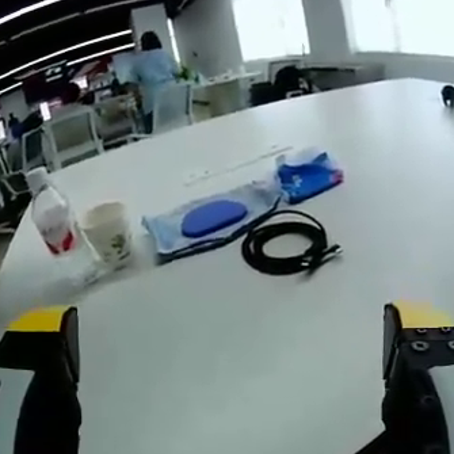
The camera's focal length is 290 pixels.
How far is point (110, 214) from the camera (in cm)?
40.2
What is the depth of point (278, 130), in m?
0.878
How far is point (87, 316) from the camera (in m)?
0.314
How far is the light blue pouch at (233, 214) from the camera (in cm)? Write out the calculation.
Actual size ≈ 20.6 cm
Edge pixels: (154, 241), (280, 199)
Size in pixels = sqrt((280 - 154)^2 + (241 - 199)^2) = 133 px
Distance from the camera = focal length * actual size / size in pixels = 290 * 20.6 / 133 = 44.9 cm
